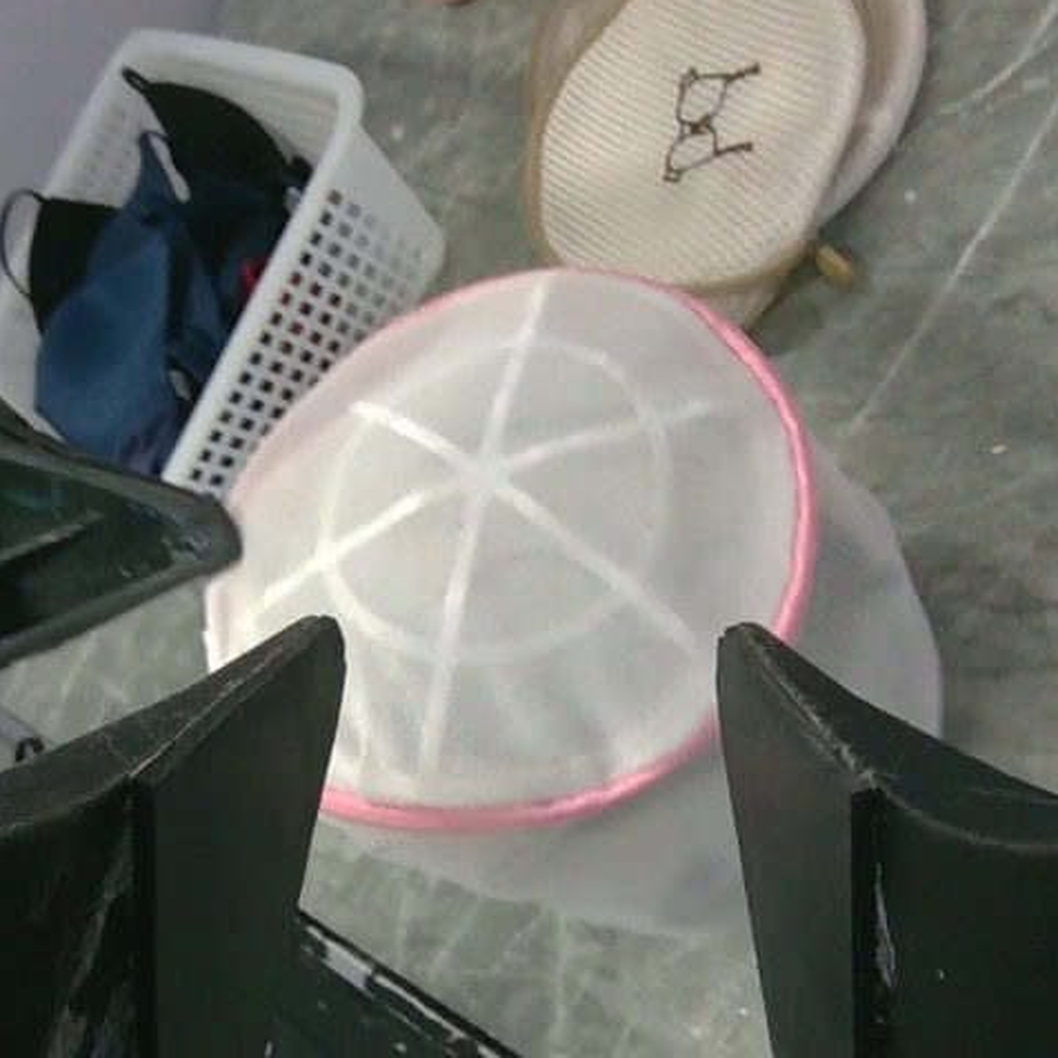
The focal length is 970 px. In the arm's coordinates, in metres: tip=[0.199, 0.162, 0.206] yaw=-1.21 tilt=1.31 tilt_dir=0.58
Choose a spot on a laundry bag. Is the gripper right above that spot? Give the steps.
Laundry bag: pixel (545, 492)
Spot straight below the gripper: (962, 759)
Gap right in the image ≈ -0.043 m
Gap up in the image ≈ 0.054 m
Image right, in the arm's axes = (cos(yaw), sin(yaw)) = (cos(-1.21), sin(-1.21)) = (0.353, -0.936)
Image up, in the arm's axes = (-sin(yaw), cos(yaw)) = (0.936, 0.353)
Move = gap right * image right + gap up * image up = -0.043 * (0.353, -0.936) + 0.054 * (0.936, 0.353) = (0.035, 0.059) m
Target = tip + move = (0.199, 0.162) + (0.035, 0.059) = (0.234, 0.221) m
Length of the move = sqrt(0.035^2 + 0.059^2) = 0.069 m
Lined up (within 0.02 m)? 0.069 >= 0.02, so no
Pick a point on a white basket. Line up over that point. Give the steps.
White basket: pixel (356, 258)
Spot straight below the gripper: (962, 759)
Gap right in the image ≈ -0.230 m
Gap up in the image ≈ 0.247 m
Image right, in the arm's axes = (cos(yaw), sin(yaw)) = (cos(-1.21), sin(-1.21)) = (0.353, -0.936)
Image up, in the arm's axes = (-sin(yaw), cos(yaw)) = (0.936, 0.353)
Move = gap right * image right + gap up * image up = -0.230 * (0.353, -0.936) + 0.247 * (0.936, 0.353) = (0.150, 0.302) m
Target = tip + move = (0.199, 0.162) + (0.150, 0.302) = (0.349, 0.464) m
Length of the move = sqrt(0.150^2 + 0.302^2) = 0.337 m
Lined up to begin with (within 0.02 m)? 0.337 >= 0.02, so no
